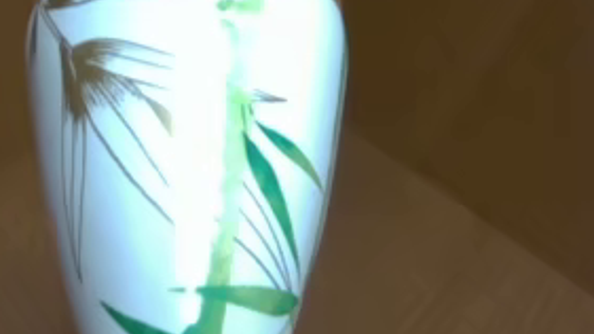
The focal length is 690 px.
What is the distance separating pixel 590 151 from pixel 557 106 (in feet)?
0.109

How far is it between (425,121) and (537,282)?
4.94 inches

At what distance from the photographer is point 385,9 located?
46.1 centimetres

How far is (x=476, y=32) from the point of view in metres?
0.438

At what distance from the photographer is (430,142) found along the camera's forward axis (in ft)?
1.612

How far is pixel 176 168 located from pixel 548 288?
43.8 cm

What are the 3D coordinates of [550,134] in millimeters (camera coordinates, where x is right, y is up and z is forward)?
(151, 20, 444)

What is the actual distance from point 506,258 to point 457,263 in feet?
0.128

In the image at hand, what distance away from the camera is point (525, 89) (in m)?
0.440

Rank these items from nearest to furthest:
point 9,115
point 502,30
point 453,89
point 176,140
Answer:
point 176,140 → point 9,115 → point 502,30 → point 453,89

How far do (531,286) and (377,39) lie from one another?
0.188 metres

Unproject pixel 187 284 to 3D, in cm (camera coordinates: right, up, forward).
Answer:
(-1.1, -1.2, 6.9)

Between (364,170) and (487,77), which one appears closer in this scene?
(487,77)

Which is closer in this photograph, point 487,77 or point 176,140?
point 176,140

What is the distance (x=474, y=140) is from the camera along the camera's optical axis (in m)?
0.473

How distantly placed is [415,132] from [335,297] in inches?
5.75

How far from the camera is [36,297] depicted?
1.103 feet

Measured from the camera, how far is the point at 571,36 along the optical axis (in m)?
0.410

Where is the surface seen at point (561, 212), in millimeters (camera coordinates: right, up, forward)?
(165, -29, 466)

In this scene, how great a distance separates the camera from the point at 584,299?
470 millimetres

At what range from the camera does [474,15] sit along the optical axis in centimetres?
43.4

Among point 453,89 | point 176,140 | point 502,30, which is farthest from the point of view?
point 453,89

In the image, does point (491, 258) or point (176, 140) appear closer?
point (176, 140)
